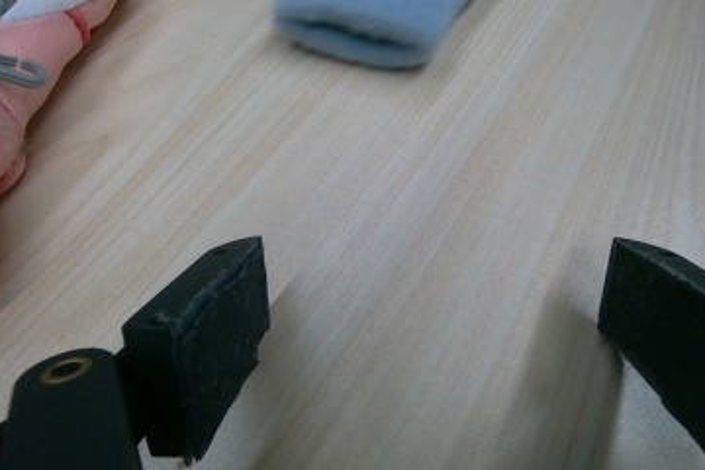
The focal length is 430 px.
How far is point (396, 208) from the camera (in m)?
0.119
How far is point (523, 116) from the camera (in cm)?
13.5
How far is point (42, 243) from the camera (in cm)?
11.3
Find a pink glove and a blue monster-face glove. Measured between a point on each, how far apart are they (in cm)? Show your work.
Pink glove: pixel (47, 38), depth ≈ 12.2 cm
Blue monster-face glove: pixel (375, 34), depth ≈ 13.4 cm
Difference across the image ≈ 9.4 cm
Depth difference = 13.4 - 12.2 = 1.2 cm
Distance = √(difference across the image² + depth difference²) = √(9.4² + 1.2²) = 9.5 cm
